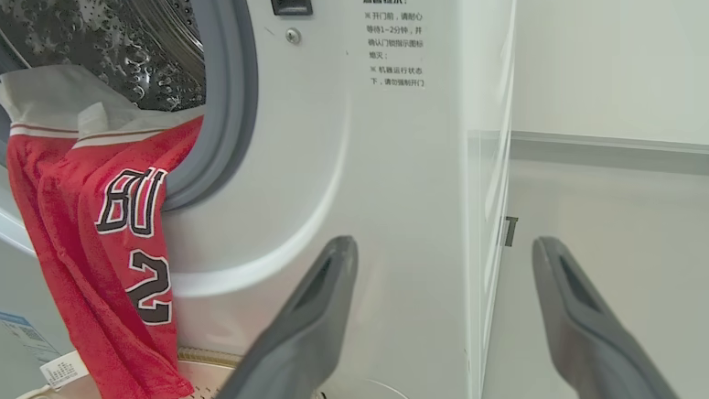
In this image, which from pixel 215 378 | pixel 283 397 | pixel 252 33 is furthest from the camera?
pixel 215 378

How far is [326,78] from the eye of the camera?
0.845 feet

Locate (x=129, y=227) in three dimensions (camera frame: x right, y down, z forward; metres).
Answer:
(-0.171, 0.022, 0.373)

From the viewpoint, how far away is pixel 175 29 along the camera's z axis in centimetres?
68.9

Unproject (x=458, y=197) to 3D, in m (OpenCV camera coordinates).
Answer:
(0.060, -0.001, 0.256)

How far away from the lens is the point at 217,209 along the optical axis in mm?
360

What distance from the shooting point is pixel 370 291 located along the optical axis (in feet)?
1.091

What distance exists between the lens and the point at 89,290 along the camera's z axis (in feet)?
1.314

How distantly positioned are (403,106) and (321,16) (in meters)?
0.062

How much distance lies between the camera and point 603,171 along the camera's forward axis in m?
0.846

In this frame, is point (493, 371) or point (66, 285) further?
point (493, 371)

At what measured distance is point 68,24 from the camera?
568 mm

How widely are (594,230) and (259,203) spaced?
606 mm

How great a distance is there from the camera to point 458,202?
25.9 cm

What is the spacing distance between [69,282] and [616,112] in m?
0.830

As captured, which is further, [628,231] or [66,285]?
[628,231]

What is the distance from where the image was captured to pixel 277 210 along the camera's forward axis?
0.337 meters

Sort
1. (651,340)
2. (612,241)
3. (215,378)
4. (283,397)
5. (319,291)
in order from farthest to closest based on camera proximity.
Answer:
(612,241)
(651,340)
(215,378)
(319,291)
(283,397)

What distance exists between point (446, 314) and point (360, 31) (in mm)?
205

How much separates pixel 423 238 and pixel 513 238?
19.51 inches

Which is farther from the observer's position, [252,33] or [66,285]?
[66,285]

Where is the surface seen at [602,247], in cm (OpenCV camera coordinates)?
(40.0, 7.8, 68.1)

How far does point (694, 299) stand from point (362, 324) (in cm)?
51.9
